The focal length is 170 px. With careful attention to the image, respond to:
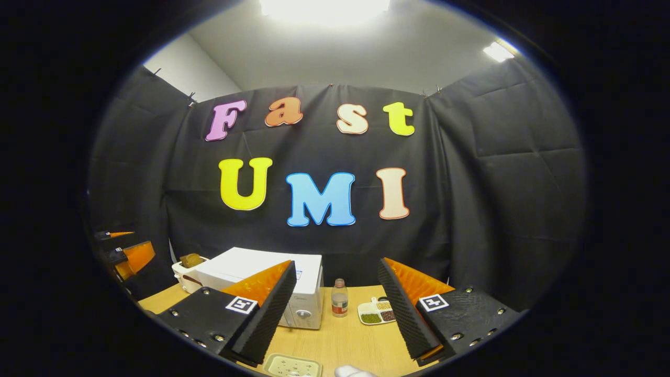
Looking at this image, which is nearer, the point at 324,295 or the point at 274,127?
the point at 324,295

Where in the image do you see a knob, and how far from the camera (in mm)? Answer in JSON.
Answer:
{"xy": [303, 313], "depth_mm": 351}

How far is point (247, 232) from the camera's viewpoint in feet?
2.58

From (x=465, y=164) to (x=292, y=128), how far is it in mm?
955

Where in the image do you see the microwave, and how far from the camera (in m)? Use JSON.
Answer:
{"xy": [241, 263], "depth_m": 0.474}

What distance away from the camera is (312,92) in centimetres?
88.0

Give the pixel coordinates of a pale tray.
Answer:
(293, 365)

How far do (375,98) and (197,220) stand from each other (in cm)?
142.8

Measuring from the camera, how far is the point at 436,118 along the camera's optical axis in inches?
32.82

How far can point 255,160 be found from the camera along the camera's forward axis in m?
0.82

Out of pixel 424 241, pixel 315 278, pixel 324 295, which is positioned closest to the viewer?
pixel 315 278

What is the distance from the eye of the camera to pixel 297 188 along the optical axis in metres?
0.82

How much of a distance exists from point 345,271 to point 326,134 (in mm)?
830

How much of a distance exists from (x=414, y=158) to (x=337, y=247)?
67.5cm

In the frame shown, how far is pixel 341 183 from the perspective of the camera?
831mm

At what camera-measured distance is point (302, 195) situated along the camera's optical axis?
32.25 inches

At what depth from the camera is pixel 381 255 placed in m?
0.79

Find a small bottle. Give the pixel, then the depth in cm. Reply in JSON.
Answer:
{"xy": [339, 298], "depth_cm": 46.0}

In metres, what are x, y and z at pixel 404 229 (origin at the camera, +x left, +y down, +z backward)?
(-0.357, 0.217, -0.807)

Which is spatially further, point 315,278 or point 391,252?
point 391,252

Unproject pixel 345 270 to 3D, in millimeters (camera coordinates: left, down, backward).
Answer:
(-46, 462, -785)
